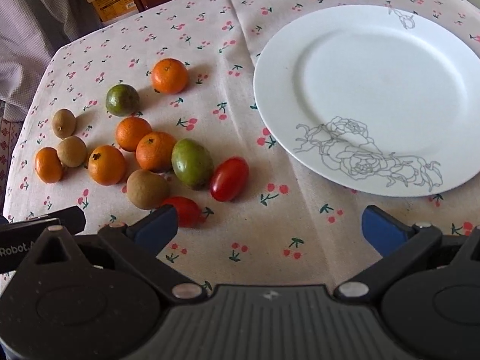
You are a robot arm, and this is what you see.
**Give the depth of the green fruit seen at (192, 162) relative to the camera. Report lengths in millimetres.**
Approx. 172 millimeters.

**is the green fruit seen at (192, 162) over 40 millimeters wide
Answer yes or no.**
No.

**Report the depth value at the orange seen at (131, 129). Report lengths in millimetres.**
Approx. 194 millimeters.

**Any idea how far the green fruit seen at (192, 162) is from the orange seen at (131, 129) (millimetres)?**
Approx. 64 millimeters.

